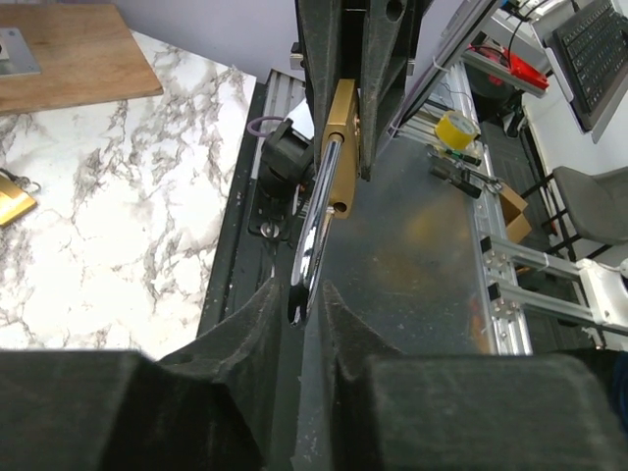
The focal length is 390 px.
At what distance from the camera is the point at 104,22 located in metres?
0.695

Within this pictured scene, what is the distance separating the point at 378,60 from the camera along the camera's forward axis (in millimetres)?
187

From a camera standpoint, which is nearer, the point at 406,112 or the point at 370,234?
the point at 370,234

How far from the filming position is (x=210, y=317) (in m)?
0.539

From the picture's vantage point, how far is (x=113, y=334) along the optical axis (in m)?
0.479

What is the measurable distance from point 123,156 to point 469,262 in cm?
67.1

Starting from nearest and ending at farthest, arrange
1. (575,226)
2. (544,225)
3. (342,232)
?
(342,232), (575,226), (544,225)

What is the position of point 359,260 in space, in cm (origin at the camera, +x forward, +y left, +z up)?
(68.2, -7.6, -3.6)

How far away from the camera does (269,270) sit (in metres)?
0.605

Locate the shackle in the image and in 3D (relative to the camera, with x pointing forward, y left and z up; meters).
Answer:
(312,235), at (0.137, 0.001, 0.002)

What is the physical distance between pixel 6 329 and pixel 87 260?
4.55 inches

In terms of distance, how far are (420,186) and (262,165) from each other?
36.6 centimetres

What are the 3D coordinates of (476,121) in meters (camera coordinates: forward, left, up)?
(1.060, -0.443, 0.330)

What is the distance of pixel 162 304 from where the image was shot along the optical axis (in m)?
0.519

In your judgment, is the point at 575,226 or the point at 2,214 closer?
the point at 2,214

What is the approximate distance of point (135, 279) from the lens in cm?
52.1

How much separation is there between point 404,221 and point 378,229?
2.86 inches

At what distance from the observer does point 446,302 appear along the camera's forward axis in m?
0.716
